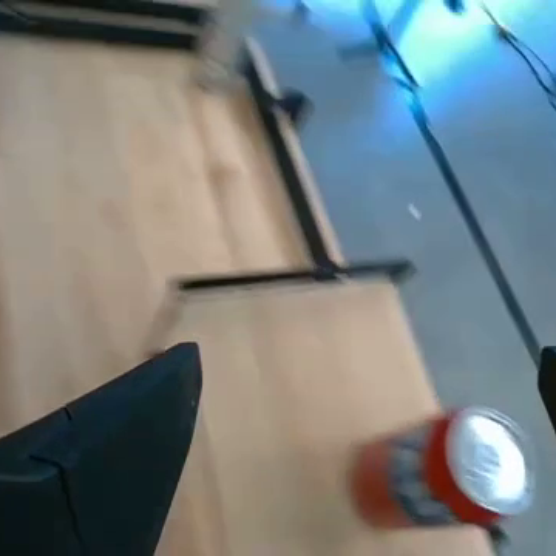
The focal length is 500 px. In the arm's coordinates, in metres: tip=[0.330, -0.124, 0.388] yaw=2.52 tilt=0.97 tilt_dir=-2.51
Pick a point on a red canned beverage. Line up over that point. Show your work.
Red canned beverage: pixel (444, 473)
Spot straight below the gripper: (155, 519)
Error right in the picture ≈ 0.113 m
Error up in the picture ≈ 0.007 m
Picture right, in the arm's axes = (cos(yaw), sin(yaw)) = (cos(2.52), sin(2.52)) = (-0.813, 0.582)
Picture up, in the arm's axes = (-sin(yaw), cos(yaw)) = (-0.582, -0.813)
Move = error right × picture right + error up × picture up = 0.113 × (-0.813, 0.582) + 0.007 × (-0.582, -0.813) = (-0.096, 0.060) m
Goal = tip + move = (0.330, -0.124) + (-0.096, 0.060) = (0.234, -0.064) m
Distance to move = √((-0.096)² + 0.060²) = 0.113 m
Already lined up (within 0.02 m)? 0.113 ≥ 0.02, so no
